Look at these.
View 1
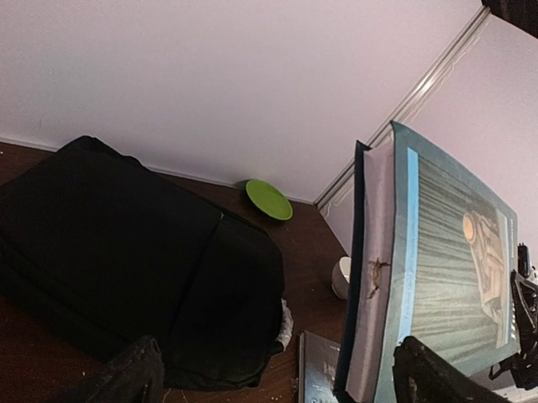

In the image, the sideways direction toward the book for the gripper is right.
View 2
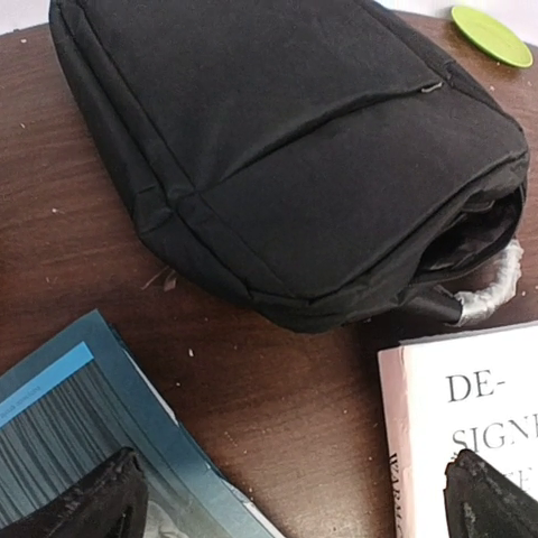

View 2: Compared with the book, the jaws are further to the left in the image.
